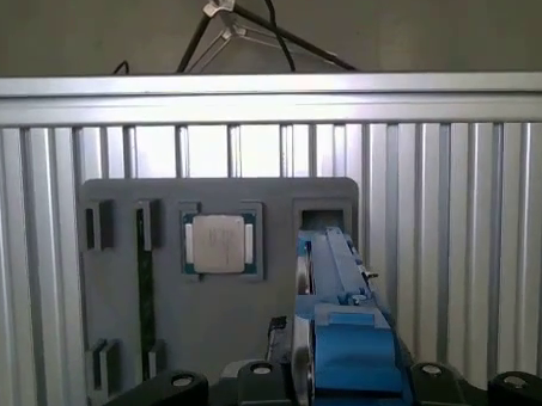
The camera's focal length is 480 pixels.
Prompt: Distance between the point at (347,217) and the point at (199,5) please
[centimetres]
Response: 99.5 centimetres

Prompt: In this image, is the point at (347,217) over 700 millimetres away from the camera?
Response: No

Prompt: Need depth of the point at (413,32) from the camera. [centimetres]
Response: 113.9 centimetres

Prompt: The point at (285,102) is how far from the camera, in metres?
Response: 0.353 metres

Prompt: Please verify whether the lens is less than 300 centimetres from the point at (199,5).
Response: Yes

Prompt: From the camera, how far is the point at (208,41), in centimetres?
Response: 105.1 centimetres

